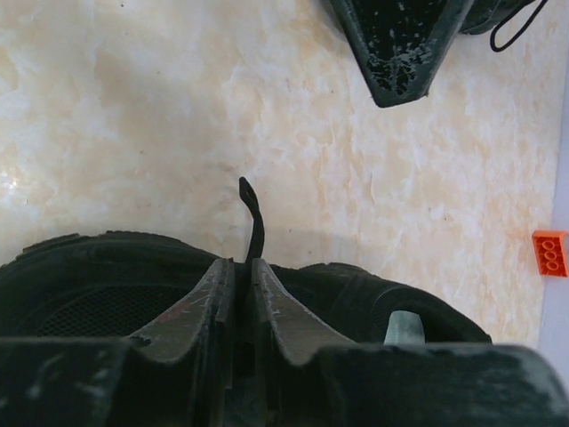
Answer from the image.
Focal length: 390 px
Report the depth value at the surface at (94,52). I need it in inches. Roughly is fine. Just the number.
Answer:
8
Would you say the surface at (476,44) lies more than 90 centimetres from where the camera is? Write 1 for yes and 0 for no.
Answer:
0
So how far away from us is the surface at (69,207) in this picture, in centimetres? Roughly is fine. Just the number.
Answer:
19
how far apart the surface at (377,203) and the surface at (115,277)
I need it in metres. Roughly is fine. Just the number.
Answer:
0.25
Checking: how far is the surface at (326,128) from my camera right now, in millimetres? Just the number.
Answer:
309
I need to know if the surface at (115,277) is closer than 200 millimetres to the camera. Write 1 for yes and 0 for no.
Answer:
1
